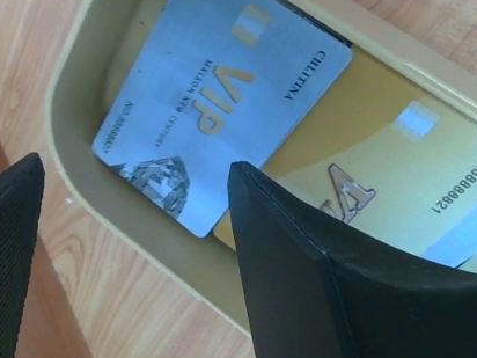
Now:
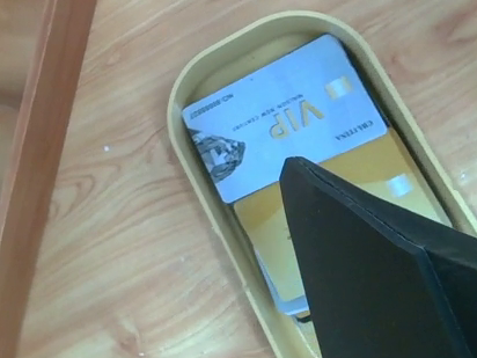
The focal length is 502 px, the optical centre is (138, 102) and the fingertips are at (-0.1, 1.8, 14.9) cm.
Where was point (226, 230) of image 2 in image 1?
[208, 272]
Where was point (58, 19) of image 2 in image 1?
out of view
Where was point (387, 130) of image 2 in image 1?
[352, 51]
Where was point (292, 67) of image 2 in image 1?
[177, 28]
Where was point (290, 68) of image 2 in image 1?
[175, 32]
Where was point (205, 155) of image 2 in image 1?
[146, 190]
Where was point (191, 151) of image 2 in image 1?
[129, 192]
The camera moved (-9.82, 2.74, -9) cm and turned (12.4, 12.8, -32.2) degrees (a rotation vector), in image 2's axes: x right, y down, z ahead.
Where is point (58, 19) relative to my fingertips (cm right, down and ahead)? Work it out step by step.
In image 1: out of view, so can't triangulate
Depth by eye ≈ 27.8 cm
Right of the camera = (x - centre x) × depth / focal length = (58 - 138) × 27.8 / 502 = -4.4 cm
Down from the camera = (y - centre y) × depth / focal length = (19 - 102) × 27.8 / 502 = -4.6 cm
Offset = (right, down, depth) - fingertips = (-4.4, -4.6, 27.8) - (-0.1, 1.8, 14.9) = (-4.3, -6.4, 12.9) cm
Would the fingertips close on that exact spot? no
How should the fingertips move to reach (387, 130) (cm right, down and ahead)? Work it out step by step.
In image 1: (352, 51)
Lens distortion: small
Without the rotation = (352, 51) rotated by (-12.4, -12.8, 32.2) degrees = (203, 242)
Disparity in x = 203 - 387 = -184 px
Pixels from centre = 203 - 138 = 65 px
Depth = (focal length × move right - pixels from centre × move ahead) / disparity = (502 × (-9.82) - 65 × (-9)) / (-184) = (-4929.64 - (-585)) / (-184) = -4344.64 / (-184) = 23.6 cm
Right of the camera = (x - centre x) × depth / focal length = (387 - 138) × 23.6 / 502 = 11.7 cm
Down from the camera = (y - centre y) × depth / focal length = (130 - 102) × 23.6 / 502 = 1.3 cm
Offset = (right, down, depth) - fingertips = (11.7, 1.3, 23.6) - (-0.1, 1.8, 14.9) = (11.8, -0.5, 8.7) cm
Would the fingertips close on that exact spot? no
